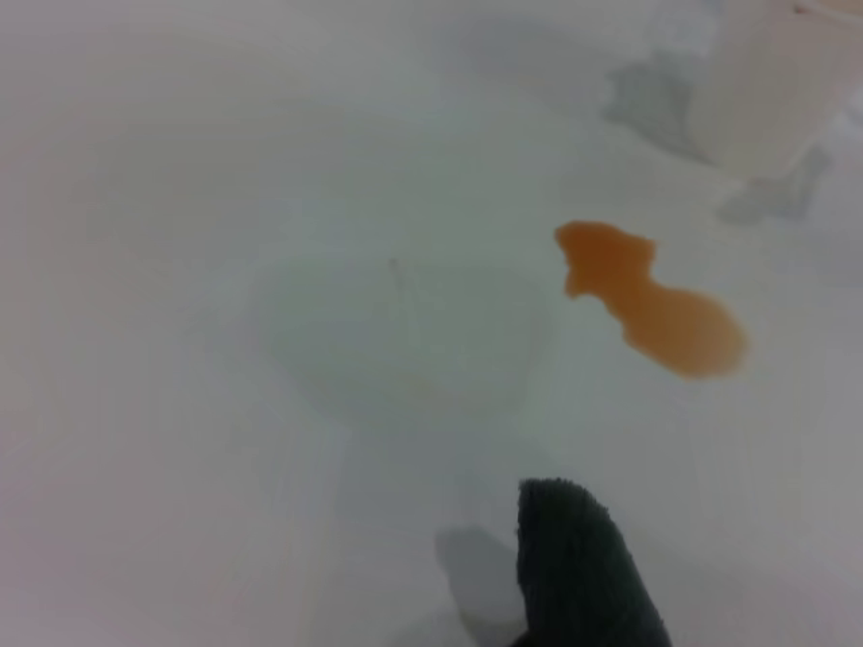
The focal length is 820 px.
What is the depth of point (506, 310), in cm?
28.6
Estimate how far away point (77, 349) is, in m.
0.248
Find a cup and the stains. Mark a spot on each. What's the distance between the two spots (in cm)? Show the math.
Cup: pixel (789, 81), depth ≈ 31.0 cm
Stains: pixel (650, 314), depth ≈ 29.6 cm
Offset across the image ≈ 10.4 cm
Depth offset = 31.0 - 29.6 = 1.4 cm
Distance = √(offset across the image² + depth offset²) = √(10.4² + 1.4²) = 10.5 cm
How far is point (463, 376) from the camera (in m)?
0.266
